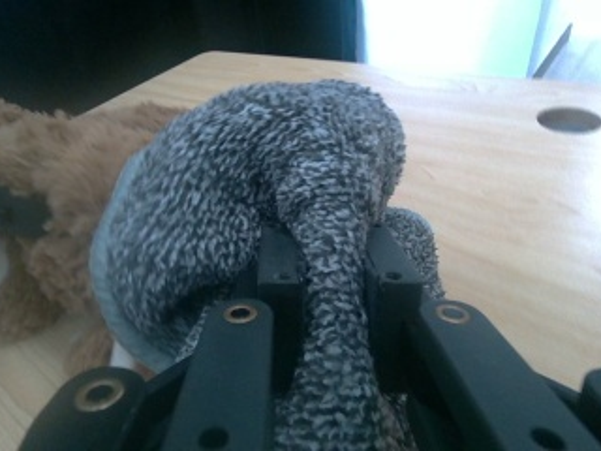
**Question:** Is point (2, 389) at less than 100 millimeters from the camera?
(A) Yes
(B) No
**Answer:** (B)

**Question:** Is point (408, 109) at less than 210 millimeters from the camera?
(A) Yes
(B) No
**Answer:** (B)

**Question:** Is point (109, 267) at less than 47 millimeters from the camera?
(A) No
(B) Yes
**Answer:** (A)

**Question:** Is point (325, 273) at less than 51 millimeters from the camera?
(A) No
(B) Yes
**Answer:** (A)

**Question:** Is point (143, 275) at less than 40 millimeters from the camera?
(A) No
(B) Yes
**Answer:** (A)

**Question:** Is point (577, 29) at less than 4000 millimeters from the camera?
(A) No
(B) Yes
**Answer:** (B)

